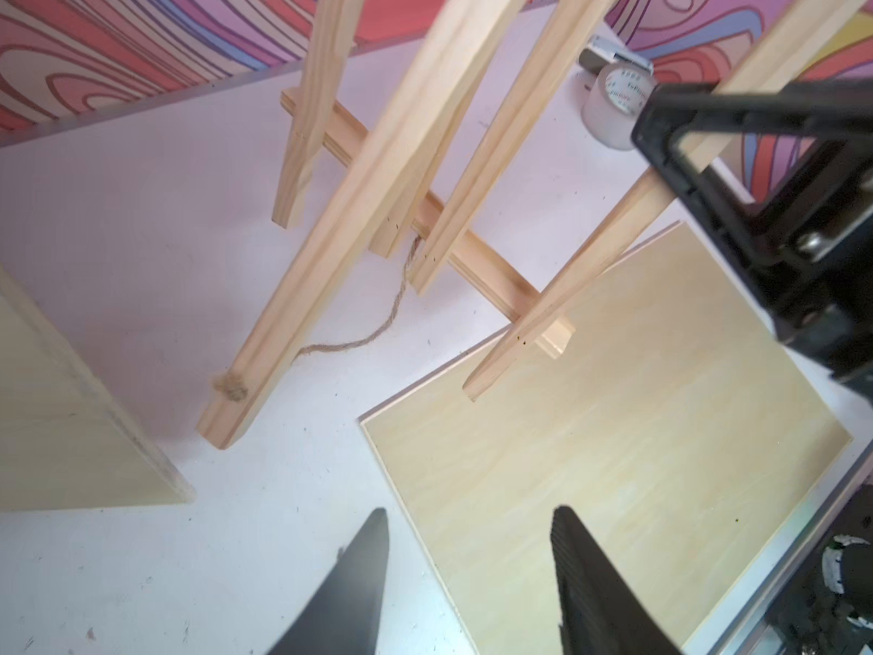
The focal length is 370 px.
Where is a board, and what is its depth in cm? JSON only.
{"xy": [675, 430], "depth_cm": 37.3}
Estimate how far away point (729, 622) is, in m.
0.329
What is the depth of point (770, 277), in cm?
13.4
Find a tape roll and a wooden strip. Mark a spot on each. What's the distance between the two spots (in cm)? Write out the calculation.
Tape roll: pixel (624, 85), depth ≈ 50.0 cm
Wooden strip: pixel (784, 64), depth ≈ 11.4 cm
Gap in the image plane ≈ 25.3 cm
Depth gap = 50.0 - 11.4 = 38.6 cm
Distance = √(gap in the image plane² + depth gap²) = √(25.3² + 38.6²) = 46.2 cm
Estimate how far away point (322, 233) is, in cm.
12.2
